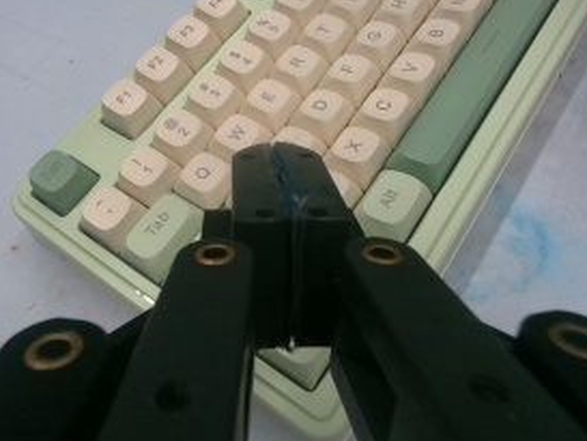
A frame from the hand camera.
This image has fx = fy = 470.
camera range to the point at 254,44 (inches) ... 7.1
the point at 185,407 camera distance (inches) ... 1.9
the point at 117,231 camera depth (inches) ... 5.8
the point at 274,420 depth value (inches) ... 5.6
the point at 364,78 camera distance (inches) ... 6.6
